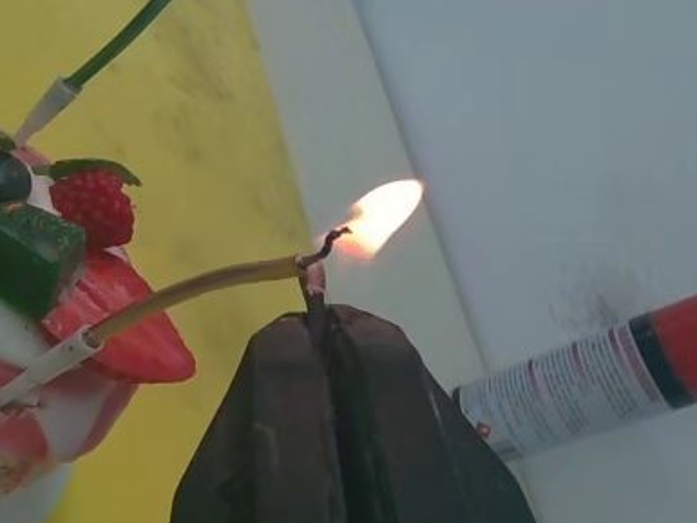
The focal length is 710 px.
Q: Give me the depth of pixel x=267, y=187. [cm] No need to be exact. Number only.
A: 43
Q: How far into the scene is pixel x=163, y=160, counting from the camera in cm? No need to be exact. Number only.
A: 35
Q: Please determine how far apart pixel x=299, y=172 and pixel x=201, y=181 are. [cm] No need to be exact. Number only.
A: 13
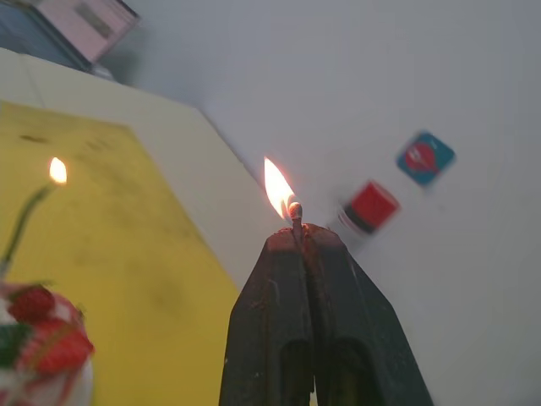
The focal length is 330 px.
Q: Give me the depth of pixel x=229, y=340. [cm] No need to be exact. Number only.
A: 6
Q: How far into the scene is pixel x=79, y=348, counting from the camera in cm? No need to be exact. Number only.
A: 18
Q: Please determine how far apart pixel x=215, y=246 and pixel x=351, y=273 are. [cm] No need to be exact. Number only.
A: 41
